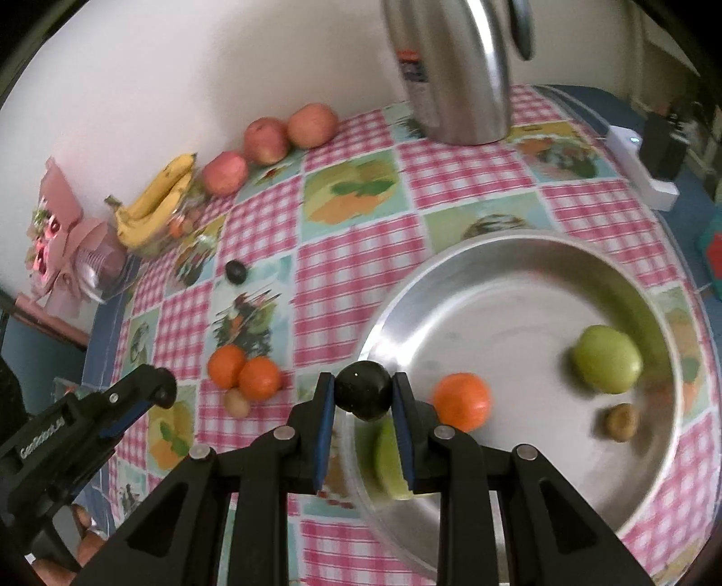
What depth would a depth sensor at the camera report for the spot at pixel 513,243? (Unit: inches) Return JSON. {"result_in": 6.5}
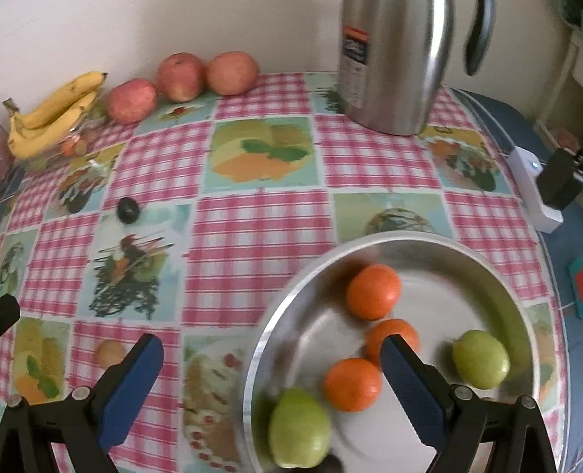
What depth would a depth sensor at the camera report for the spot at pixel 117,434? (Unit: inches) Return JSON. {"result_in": 2.0}
